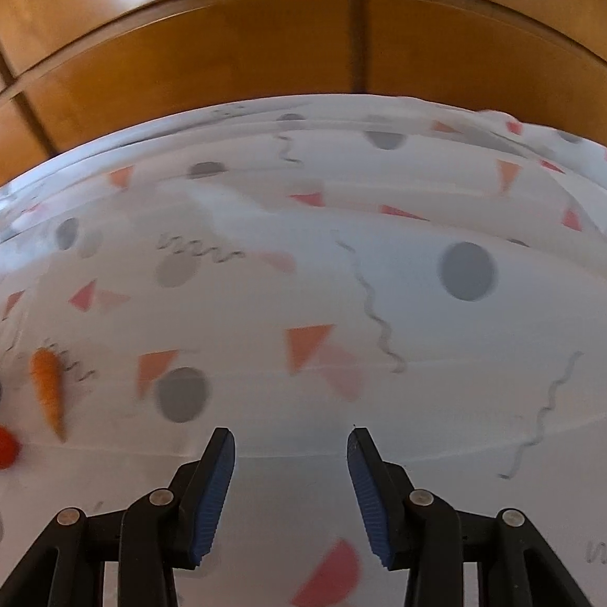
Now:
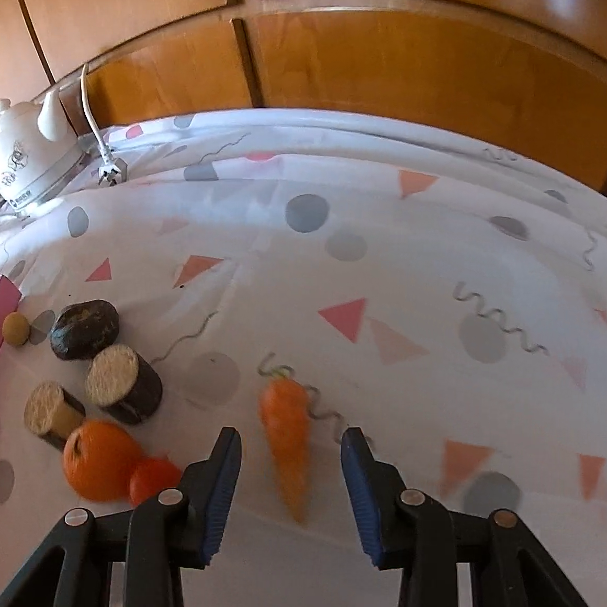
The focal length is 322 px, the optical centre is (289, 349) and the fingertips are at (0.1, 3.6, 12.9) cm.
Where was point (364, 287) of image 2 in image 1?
[96, 270]
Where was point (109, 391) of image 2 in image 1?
out of view
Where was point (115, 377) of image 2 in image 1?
out of view
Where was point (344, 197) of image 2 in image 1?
[88, 210]
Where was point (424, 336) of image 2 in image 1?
[130, 287]
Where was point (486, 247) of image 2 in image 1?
[185, 197]
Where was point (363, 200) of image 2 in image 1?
[100, 206]
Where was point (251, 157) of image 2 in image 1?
[30, 210]
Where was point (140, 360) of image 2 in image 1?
out of view
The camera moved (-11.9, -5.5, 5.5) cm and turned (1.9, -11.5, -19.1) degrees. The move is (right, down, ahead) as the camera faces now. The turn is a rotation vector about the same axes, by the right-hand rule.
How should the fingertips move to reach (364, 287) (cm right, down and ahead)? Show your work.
Same point in image 1: (96, 270)
Lens distortion: too large to triangulate
Estimated depth ≈ 17.8 cm
Right of the camera ≈ 4.3 cm
Down from the camera ≈ -3.6 cm
Offset = (right, down, depth) - fingertips = (4.3, -3.6, 17.8) - (0.1, 3.6, 12.9) = (4.2, -7.2, 4.9) cm
If I closed now, would that point be between the fingertips? no
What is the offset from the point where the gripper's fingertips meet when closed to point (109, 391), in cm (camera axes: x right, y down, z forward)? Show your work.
Same point in image 1: out of view, so can't triangulate
Estimated depth ≈ 13.5 cm
Right of the camera ≈ -8.6 cm
Down from the camera ≈ 2.0 cm
Offset = (right, down, depth) - fingertips = (-8.6, 2.0, 13.5) - (0.1, 3.6, 12.9) = (-8.7, -1.6, 0.6) cm
If I closed now, would that point be between the fingertips? no
